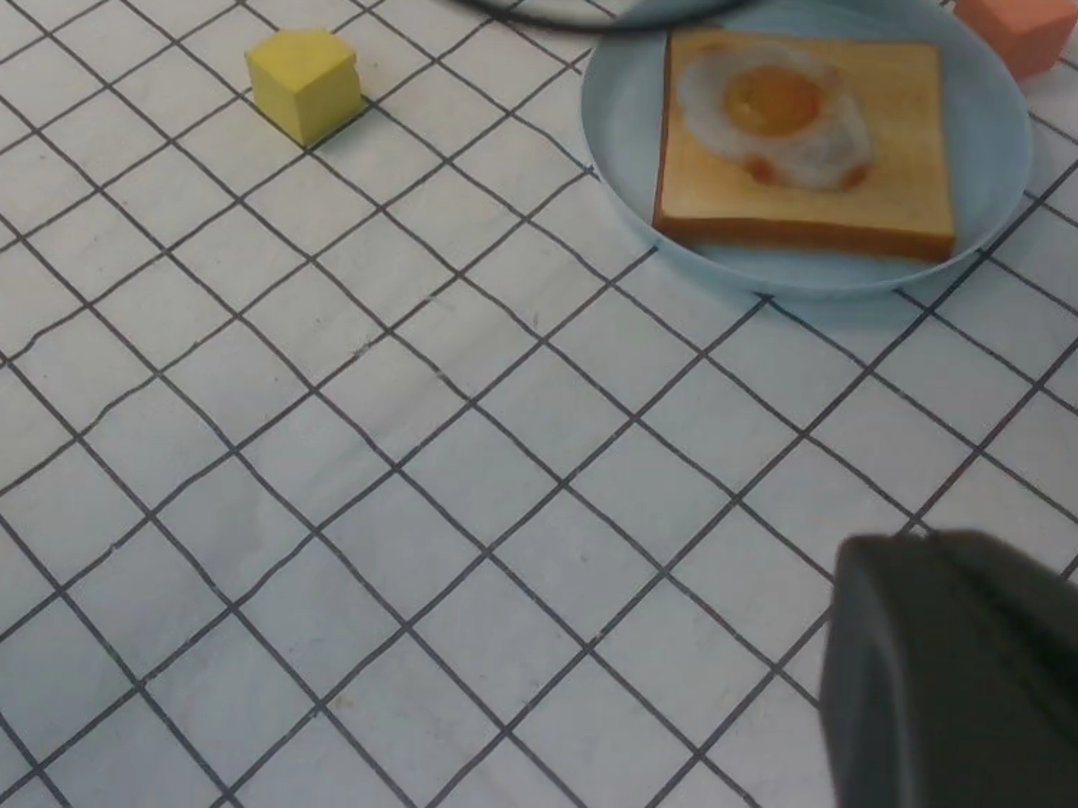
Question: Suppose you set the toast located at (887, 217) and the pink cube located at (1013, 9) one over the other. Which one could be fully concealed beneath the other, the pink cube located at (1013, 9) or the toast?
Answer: the pink cube

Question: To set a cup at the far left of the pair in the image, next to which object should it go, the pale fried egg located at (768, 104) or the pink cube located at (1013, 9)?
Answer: the pale fried egg

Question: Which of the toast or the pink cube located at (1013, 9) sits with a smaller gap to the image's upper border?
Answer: the pink cube

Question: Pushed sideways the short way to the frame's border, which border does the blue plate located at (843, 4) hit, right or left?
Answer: right

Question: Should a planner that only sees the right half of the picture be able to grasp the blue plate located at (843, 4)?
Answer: yes

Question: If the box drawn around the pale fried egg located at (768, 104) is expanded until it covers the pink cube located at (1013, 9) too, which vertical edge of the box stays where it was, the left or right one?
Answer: left

